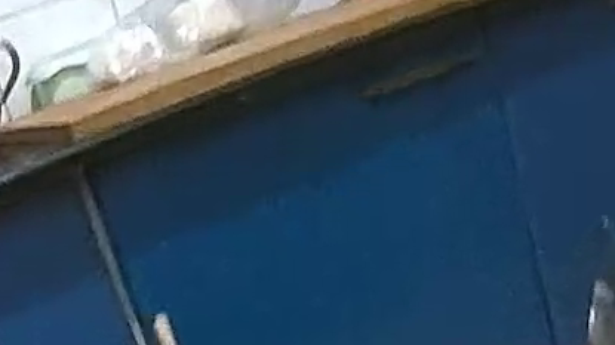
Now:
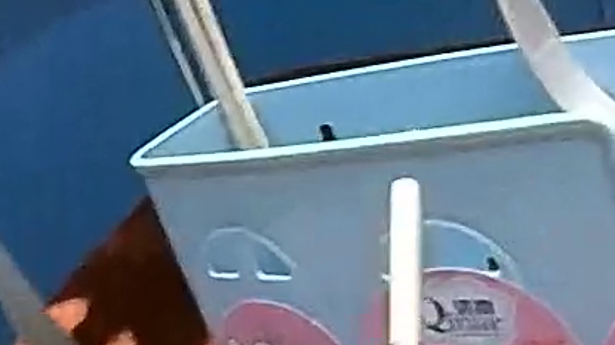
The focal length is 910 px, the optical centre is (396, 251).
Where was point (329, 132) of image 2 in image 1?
out of view
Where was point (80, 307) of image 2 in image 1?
out of view
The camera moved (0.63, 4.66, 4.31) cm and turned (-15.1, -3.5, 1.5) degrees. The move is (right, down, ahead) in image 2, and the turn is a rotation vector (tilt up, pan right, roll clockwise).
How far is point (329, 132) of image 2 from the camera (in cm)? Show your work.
Same point in image 1: out of view, so can't triangulate
Estimated depth ≈ 28.8 cm
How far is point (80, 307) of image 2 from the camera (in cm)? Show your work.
Same point in image 1: out of view, so can't triangulate
Estimated depth ≈ 43.9 cm
